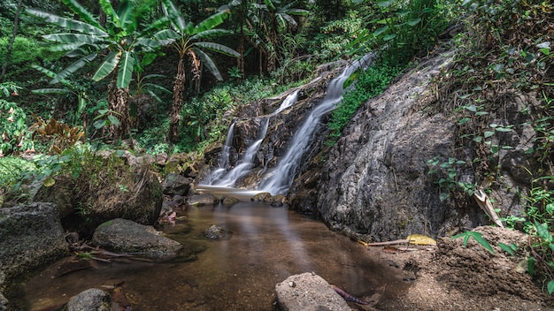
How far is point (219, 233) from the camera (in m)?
3.627
